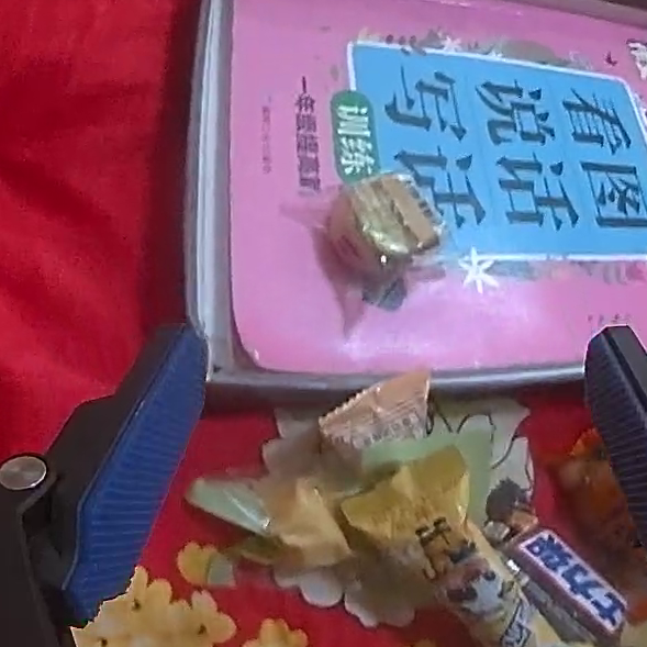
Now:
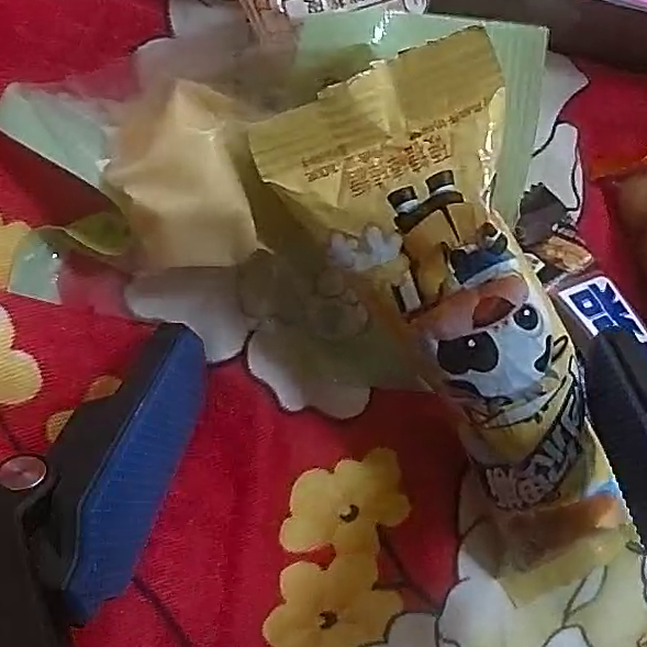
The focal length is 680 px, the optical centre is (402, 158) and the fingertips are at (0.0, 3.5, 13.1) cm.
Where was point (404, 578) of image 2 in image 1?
out of view
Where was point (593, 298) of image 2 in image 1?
[540, 545]
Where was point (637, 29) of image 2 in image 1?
[562, 380]
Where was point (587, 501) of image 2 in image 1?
out of view
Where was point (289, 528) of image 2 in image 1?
out of view
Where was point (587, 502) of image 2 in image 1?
out of view
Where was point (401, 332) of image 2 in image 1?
[427, 587]
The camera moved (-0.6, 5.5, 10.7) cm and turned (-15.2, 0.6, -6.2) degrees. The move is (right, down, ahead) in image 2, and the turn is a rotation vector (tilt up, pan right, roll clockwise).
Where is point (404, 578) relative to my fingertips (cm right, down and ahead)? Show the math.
Match in image 1: out of view, so can't triangulate
Depth by eye ≈ 11.7 cm
Right of the camera ≈ 0.0 cm
Down from the camera ≈ 8.4 cm
From the fingertips = (right, down, depth) - fingertips = (0.0, 8.4, 11.7) - (0.0, 3.5, 13.1) = (0.0, 4.9, -1.4) cm
If I closed now, would that point be between the fingertips? no
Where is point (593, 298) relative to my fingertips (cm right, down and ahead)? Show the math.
Match in image 1: (540, 545)
Lens distortion: too large to triangulate
Depth by eye ≈ 14.2 cm
Right of the camera ≈ 4.2 cm
Down from the camera ≈ 3.0 cm
From the fingertips = (right, down, depth) - fingertips = (4.2, 3.0, 14.2) - (0.0, 3.5, 13.1) = (4.2, -0.5, 1.1) cm
If I closed now, would that point be between the fingertips? maybe
